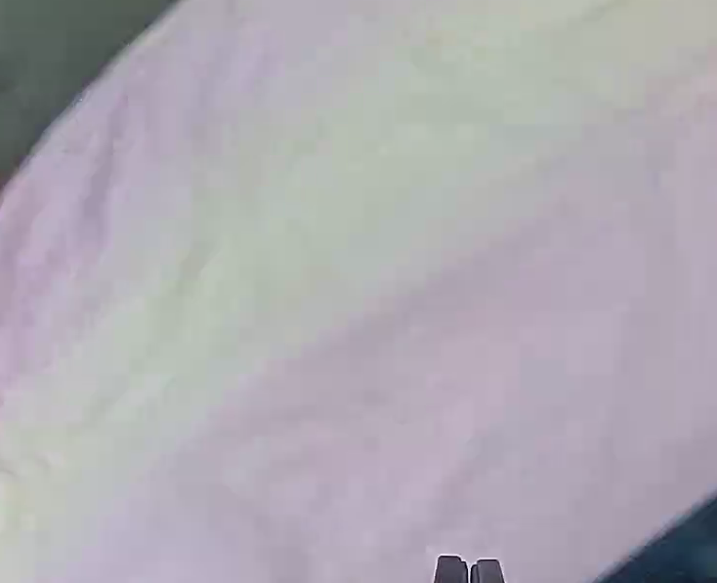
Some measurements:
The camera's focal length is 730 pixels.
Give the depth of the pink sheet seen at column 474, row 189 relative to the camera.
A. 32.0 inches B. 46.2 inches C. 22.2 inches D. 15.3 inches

D

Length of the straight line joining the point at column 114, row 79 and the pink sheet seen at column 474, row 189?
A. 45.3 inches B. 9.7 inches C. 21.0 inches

C

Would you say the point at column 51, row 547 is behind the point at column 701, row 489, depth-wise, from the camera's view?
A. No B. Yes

B

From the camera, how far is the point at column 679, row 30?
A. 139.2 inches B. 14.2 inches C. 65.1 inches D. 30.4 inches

B

